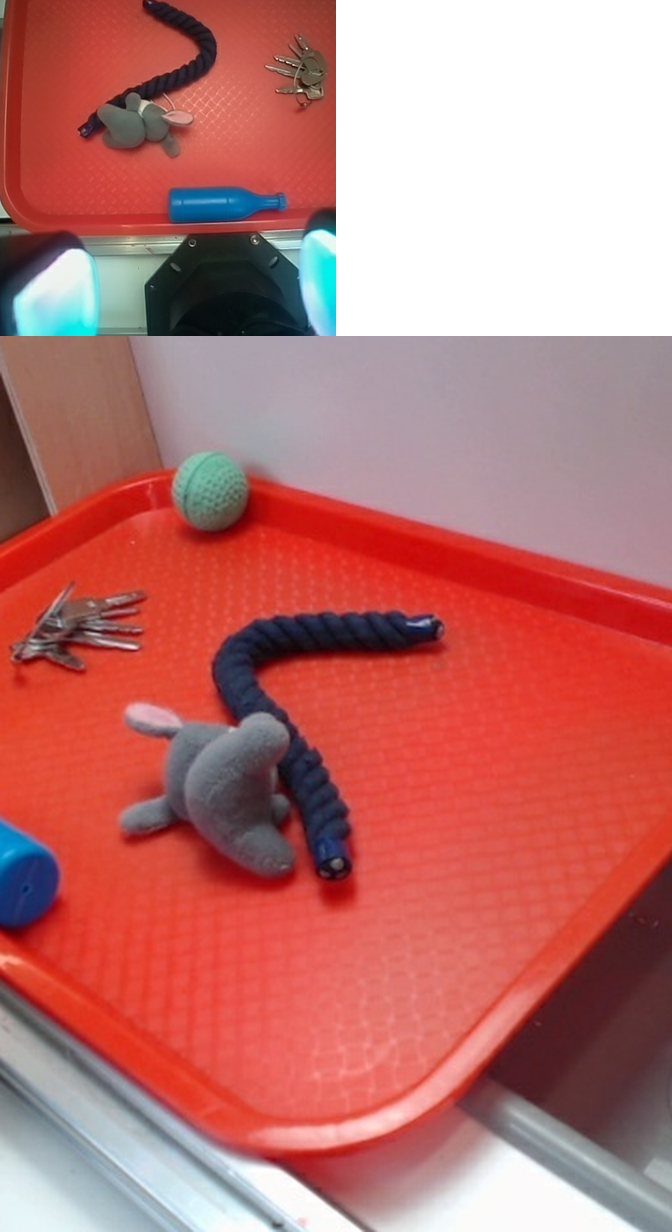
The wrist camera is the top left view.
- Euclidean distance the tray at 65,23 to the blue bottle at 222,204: 0.254 meters
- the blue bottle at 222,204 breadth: 0.032 meters
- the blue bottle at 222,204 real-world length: 0.114 meters
